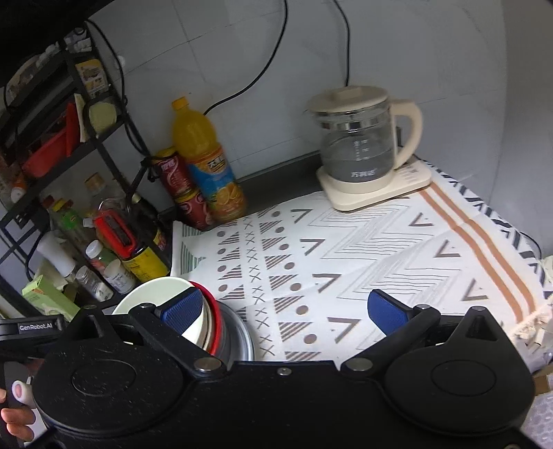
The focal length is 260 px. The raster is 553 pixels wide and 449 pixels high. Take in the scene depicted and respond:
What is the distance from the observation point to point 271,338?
339 millimetres

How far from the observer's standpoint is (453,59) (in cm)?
48.2

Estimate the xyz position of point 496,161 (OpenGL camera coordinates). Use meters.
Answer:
(0.865, 0.275, -0.760)

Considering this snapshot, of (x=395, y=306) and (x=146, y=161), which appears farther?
(x=146, y=161)

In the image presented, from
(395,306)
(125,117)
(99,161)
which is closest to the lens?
(395,306)

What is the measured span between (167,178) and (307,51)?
0.393 meters

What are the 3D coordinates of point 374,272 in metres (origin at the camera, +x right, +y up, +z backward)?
(0.136, -0.066, -0.367)

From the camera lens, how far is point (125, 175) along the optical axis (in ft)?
1.655

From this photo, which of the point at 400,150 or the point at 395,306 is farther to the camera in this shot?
the point at 400,150

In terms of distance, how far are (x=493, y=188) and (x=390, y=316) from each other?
115.2 cm

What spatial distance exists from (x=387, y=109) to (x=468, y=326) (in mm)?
411

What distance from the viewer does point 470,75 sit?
1.696 feet

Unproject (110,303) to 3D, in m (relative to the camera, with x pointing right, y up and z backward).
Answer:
(-0.392, -0.168, -0.469)

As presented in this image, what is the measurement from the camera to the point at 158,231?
45.1cm

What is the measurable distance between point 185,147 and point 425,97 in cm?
60.7

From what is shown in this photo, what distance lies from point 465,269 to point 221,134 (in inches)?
20.76

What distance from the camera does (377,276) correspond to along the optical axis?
1.187ft

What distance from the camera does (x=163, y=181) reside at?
0.496m

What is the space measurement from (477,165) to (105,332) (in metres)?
1.072

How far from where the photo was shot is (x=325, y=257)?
16.38 inches

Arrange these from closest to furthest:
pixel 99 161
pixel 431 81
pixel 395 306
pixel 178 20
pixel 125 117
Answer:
pixel 395 306
pixel 178 20
pixel 125 117
pixel 99 161
pixel 431 81

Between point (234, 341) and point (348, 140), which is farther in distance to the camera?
point (348, 140)

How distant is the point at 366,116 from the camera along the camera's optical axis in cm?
37.2
